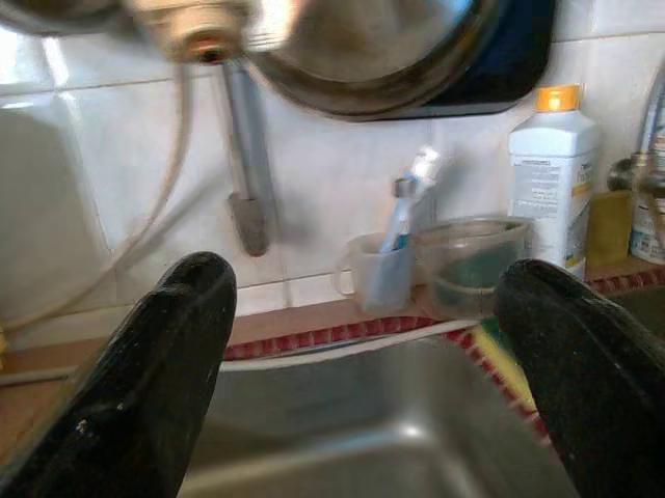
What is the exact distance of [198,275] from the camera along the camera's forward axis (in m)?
0.088

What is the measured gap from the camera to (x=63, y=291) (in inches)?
18.28

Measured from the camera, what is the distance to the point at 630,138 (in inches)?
20.80

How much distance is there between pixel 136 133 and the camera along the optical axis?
0.430 m

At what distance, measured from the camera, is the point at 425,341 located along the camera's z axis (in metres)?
0.444

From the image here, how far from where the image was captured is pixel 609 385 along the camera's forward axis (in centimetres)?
6.6

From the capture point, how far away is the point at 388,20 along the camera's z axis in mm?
360

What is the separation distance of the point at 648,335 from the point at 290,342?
1.336 ft

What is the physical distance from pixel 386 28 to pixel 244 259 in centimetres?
28.6

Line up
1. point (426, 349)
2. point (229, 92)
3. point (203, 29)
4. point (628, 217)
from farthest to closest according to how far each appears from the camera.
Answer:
point (628, 217) > point (426, 349) > point (229, 92) > point (203, 29)

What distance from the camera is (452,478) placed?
0.429 m

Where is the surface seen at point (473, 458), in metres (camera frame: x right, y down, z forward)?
(0.136, 0.211, 0.407)

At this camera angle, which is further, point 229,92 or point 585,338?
point 229,92

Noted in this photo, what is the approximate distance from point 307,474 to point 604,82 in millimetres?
580

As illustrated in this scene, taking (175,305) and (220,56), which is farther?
(220,56)

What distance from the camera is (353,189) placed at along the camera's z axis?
0.488 metres

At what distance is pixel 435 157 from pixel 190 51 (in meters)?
0.245

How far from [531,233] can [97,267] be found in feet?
1.586

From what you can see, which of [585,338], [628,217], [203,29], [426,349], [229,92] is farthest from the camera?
[628,217]

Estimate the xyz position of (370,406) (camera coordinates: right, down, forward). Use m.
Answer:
(0.041, 0.187, 0.481)

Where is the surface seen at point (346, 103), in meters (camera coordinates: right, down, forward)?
(0.011, -0.137, 0.405)

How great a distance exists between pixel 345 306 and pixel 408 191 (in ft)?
0.564

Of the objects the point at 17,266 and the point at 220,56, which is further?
the point at 17,266
